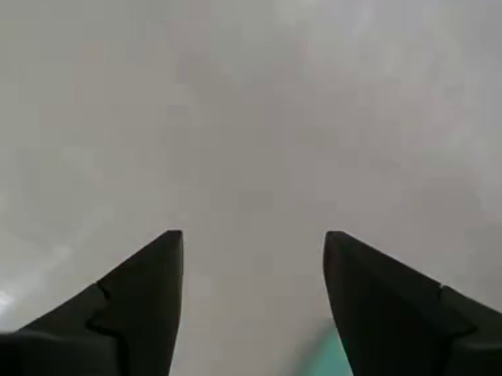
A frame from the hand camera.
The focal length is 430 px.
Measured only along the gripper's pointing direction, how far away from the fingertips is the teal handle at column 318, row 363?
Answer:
That'd be 96 millimetres.
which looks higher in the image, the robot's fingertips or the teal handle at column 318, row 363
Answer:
In the image, the robot's fingertips appear higher than the teal handle at column 318, row 363.
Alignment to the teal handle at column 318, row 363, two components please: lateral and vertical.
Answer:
Slide 49 millimetres to the right and 131 millimetres down.
